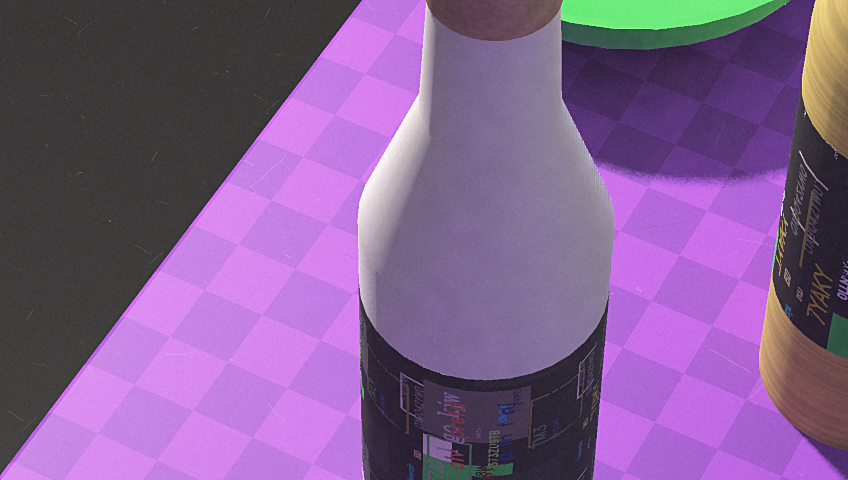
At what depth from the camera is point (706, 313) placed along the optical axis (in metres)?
0.835

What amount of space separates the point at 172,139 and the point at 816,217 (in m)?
1.417

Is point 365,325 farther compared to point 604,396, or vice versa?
point 604,396

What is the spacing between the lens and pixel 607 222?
671 millimetres

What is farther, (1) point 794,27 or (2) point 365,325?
(1) point 794,27

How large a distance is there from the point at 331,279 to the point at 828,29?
194mm

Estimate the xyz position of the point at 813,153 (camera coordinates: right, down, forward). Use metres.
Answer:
(0.098, -0.022, 0.733)

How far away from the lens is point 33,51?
218.7 centimetres

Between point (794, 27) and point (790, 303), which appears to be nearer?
point (790, 303)

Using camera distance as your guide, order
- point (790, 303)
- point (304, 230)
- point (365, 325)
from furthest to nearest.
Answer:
point (304, 230) → point (790, 303) → point (365, 325)

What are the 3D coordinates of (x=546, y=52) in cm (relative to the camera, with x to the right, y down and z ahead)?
(2.6, -4.0, 62.0)

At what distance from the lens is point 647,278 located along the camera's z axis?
33.19 inches

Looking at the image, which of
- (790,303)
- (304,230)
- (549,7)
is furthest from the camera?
(304,230)

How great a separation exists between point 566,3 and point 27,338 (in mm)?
1162

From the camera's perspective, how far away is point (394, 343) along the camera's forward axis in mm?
681

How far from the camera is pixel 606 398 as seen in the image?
81.6 centimetres

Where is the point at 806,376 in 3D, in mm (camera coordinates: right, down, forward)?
(104, 37, 791)

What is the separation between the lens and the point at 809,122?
729mm

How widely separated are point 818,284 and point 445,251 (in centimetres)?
14.7

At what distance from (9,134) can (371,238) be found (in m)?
1.497

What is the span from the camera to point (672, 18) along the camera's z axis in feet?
2.964

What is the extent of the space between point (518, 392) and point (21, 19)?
5.164ft

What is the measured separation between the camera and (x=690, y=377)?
0.820 metres
